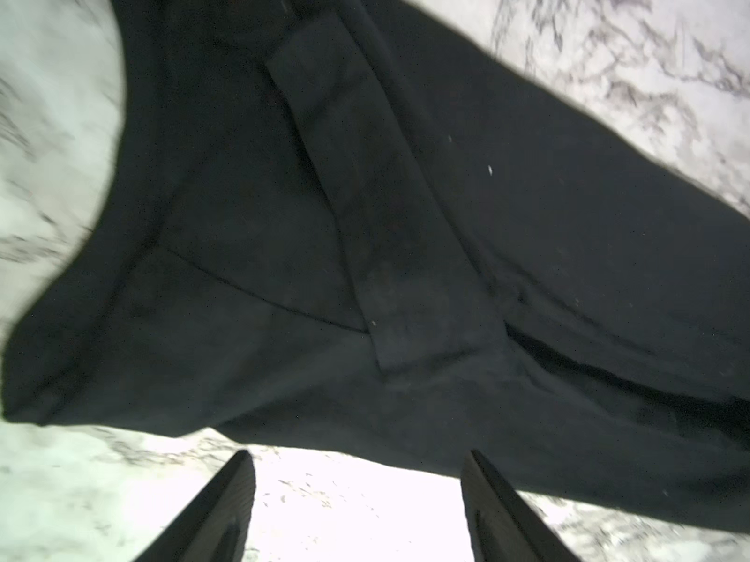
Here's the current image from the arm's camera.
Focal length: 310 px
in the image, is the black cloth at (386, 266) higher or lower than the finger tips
higher

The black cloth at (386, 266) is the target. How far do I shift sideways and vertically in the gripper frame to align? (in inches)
right by 0.7 in and up by 1.0 in

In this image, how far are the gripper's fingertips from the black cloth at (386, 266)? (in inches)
~3.5 in

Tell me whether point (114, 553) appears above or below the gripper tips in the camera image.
below

